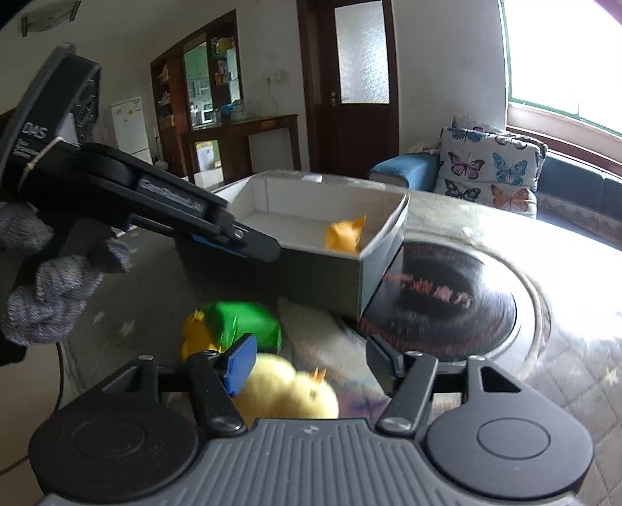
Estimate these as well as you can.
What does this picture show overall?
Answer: Robot grippers are working at a table with small toys and a box on it, in a room with a blue sofa, a window and a wooden door.
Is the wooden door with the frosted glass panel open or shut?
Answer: It is shut.
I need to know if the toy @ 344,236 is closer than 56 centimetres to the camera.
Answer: yep
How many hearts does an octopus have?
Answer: Three hearts
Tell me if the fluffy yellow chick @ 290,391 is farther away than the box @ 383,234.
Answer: nope
